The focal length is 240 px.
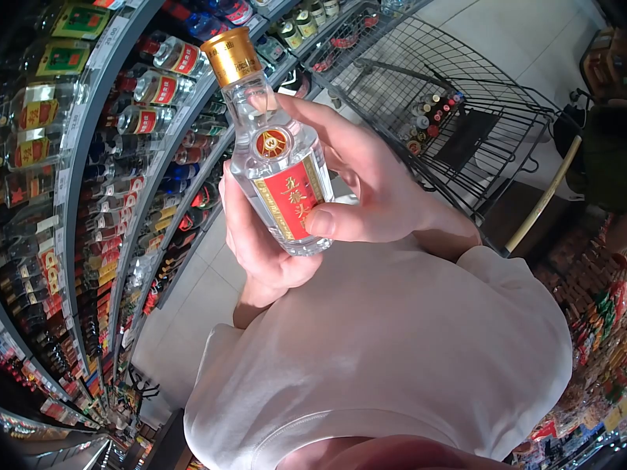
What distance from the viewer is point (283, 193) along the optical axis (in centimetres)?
12.6

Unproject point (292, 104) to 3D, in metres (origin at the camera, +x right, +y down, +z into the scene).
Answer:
(-0.013, -0.078, 0.128)

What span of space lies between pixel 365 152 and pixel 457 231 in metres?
0.194

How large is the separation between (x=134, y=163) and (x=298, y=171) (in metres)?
0.734

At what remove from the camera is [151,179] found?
64.9 centimetres

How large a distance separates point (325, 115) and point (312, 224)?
6.8 centimetres

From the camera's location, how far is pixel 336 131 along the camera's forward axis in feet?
0.464

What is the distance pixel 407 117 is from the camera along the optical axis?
33.43 inches

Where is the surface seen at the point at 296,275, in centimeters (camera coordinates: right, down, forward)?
(-1.5, 3.6, 21.2)

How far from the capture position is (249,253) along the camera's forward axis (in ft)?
0.614

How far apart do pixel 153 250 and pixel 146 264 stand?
0.119 m

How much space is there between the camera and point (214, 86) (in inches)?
21.45

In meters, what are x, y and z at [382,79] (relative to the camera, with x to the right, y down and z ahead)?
(0.275, -0.637, 0.803)

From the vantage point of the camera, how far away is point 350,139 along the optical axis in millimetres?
146

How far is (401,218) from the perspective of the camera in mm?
168

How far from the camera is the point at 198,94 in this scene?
53.7 cm
